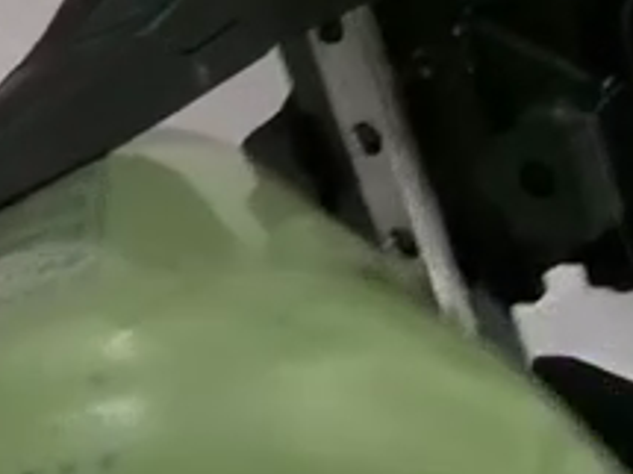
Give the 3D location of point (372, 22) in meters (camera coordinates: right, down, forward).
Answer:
(0.008, -0.034, 0.157)

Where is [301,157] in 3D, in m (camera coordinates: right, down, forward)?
(-0.003, -0.014, 0.175)

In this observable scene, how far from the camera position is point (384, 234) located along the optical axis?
0.17m

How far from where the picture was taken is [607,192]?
0.16m

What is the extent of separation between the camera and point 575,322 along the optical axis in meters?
0.55

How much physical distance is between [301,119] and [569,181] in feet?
0.14

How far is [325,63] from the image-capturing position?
159 mm

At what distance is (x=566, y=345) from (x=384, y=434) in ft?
1.60

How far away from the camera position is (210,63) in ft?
0.40

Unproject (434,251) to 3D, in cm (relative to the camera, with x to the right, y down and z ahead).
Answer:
(1.9, 0.2, 17.1)

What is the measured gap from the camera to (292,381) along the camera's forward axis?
0.06 meters

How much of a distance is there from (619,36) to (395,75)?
33 millimetres

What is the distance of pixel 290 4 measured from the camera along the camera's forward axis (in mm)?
125

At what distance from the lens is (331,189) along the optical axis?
177mm

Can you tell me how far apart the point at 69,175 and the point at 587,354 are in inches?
18.00

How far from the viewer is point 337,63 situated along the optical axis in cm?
15.8
